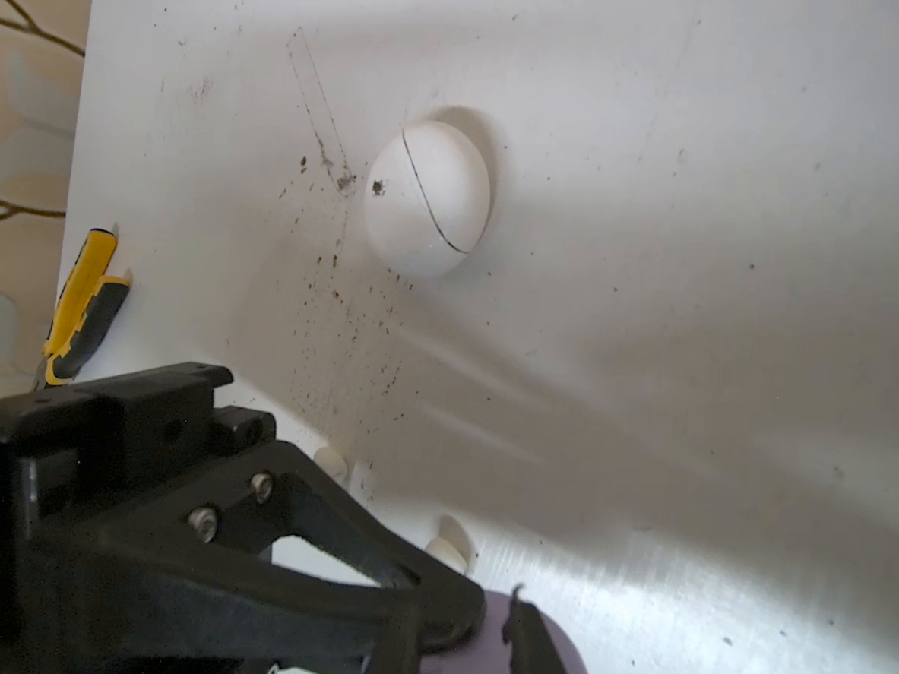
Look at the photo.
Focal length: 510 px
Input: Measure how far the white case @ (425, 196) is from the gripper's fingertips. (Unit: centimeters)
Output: 11.9 cm
